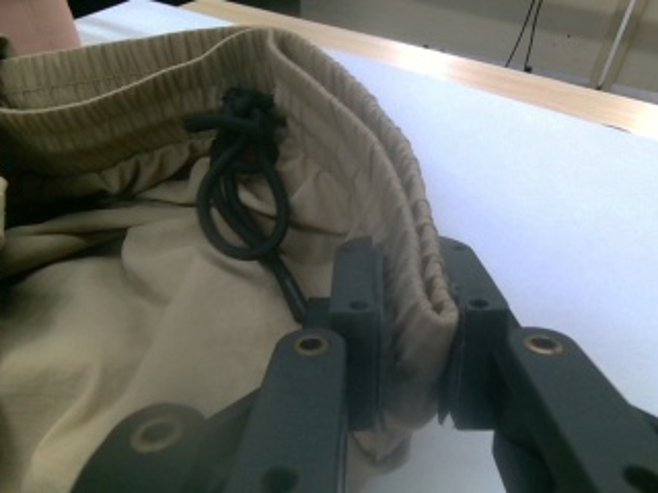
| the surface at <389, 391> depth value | 3.4in |
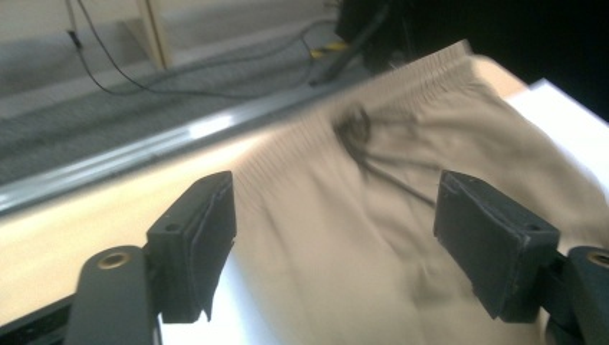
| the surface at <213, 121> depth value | 46.5in |
